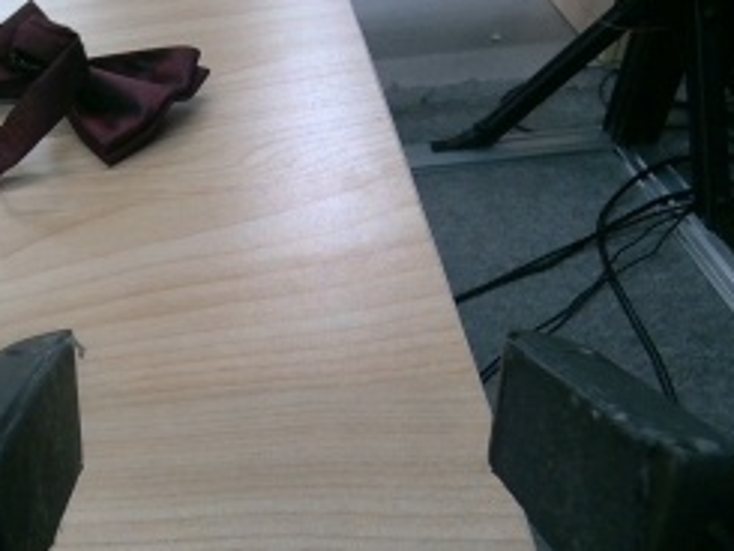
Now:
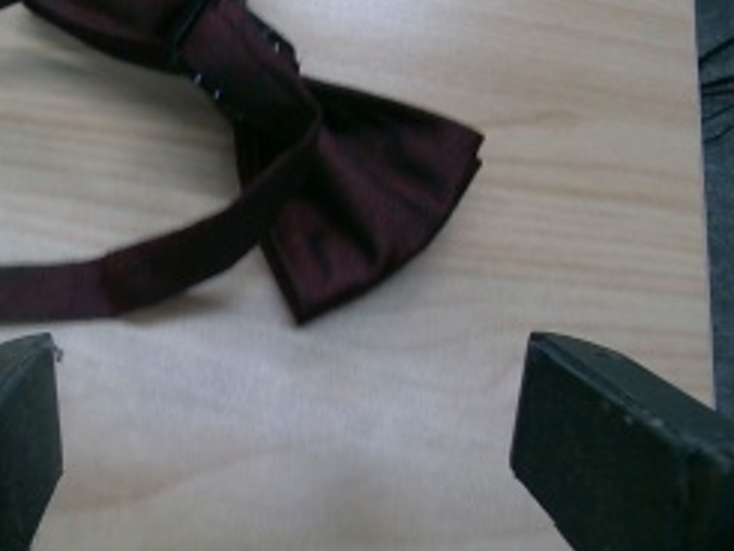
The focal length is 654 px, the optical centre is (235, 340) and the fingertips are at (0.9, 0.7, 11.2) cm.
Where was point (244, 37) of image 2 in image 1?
[40, 25]
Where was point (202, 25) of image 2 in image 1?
[20, 30]
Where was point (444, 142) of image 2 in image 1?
[175, 59]
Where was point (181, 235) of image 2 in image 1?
[14, 112]
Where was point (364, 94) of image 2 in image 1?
[125, 54]
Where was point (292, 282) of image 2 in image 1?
[91, 135]
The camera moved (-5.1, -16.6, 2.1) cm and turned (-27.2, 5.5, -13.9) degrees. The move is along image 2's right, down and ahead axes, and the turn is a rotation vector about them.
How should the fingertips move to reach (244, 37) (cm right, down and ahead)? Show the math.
In image 1: (40, 25)
Lens distortion: small
Corrected for the turn = (40, 25) rotated by (27.2, -5.5, 13.9) degrees = (26, -637)
Shift in y = -637 - 37 = -674 px
Pixels from centre = -637 - 340 = -977 px
Depth = (focal length * move down - pixels from centre * move ahead) / shift = (654 * (-16.6) - (-977) * 2.1) / (-674) = (-10856.4 - (-2051.7)) / (-674) = -8804.7 / (-674) = 13.1 cm
Right of the camera = (x - centre x) * depth / focal length = (244 - 235) * 13.1 / 654 = 0.2 cm
Down from the camera = (y - centre y) * depth / focal length = (37 - 340) * 13.1 / 654 = -6.1 cm
From the fingertips = (right, down, depth) - fingertips = (0.2, -6.1, 13.1) - (0.9, 0.7, 11.2) = (-0.7, -6.8, 1.9) cm
Between the fingers? no
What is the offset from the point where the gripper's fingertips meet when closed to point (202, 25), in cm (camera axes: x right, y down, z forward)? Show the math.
In image 1: (20, 30)
Lens distortion: small
Corrected for the turn = (20, 30) rotated by (27.2, -5.5, 13.9) degrees = (-8, -639)
Shift in y = -639 - 25 = -664 px
Pixels from centre = -639 - 340 = -979 px
Depth = (focal length * move down - pixels from centre * move ahead) / shift = (654 * (-16.6) - (-979) * 2.1) / (-664) = (-10856.4 - (-2055.9)) / (-664) = -8800.5 / (-664) = 13.3 cm
Right of the camera = (x - centre x) * depth / focal length = (202 - 235) * 13.3 / 654 = -0.7 cm
Down from the camera = (y - centre y) * depth / focal length = (25 - 340) * 13.3 / 654 = -6.4 cm
From the fingertips = (right, down, depth) - fingertips = (-0.7, -6.4, 13.3) - (0.9, 0.7, 11.2) = (-1.6, -7.1, 2.1) cm
Between the fingers? no
